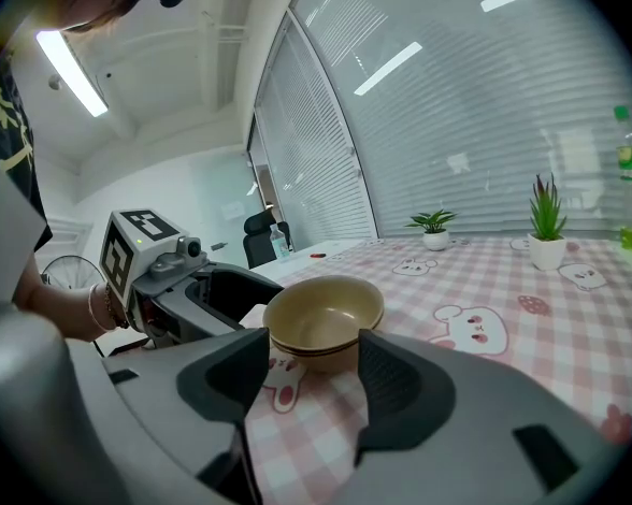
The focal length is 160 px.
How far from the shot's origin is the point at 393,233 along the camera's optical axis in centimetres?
59.6

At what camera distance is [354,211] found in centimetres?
73.1

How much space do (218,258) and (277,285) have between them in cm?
229.2

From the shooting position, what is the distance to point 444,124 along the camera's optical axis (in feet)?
0.98

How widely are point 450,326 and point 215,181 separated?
2.74 meters

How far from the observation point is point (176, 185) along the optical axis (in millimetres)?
1783

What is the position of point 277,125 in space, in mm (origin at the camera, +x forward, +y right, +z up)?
(1097, -311, 1038)

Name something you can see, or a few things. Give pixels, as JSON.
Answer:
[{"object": "bowls", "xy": [322, 320]}]

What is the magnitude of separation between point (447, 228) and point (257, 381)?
0.57 meters

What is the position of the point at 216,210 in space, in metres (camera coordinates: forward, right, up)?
(2.053, -1.417, 0.605)

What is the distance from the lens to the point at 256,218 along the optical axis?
4.221ft

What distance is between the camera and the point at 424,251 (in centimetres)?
35.6

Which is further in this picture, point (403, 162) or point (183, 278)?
point (403, 162)

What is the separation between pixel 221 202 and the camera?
2.08 meters

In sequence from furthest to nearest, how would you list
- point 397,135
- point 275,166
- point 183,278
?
point 275,166 → point 397,135 → point 183,278

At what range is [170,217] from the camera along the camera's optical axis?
1759mm

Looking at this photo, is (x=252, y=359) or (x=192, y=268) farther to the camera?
(x=192, y=268)

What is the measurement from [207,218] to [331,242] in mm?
2004
